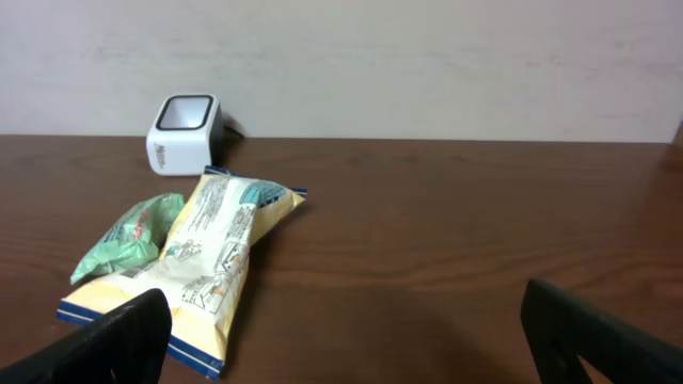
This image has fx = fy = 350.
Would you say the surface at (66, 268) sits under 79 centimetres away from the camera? yes
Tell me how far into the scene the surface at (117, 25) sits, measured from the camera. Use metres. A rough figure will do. Depth: 0.53 metres.
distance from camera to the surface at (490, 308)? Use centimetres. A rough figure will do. Maybe 29 centimetres.
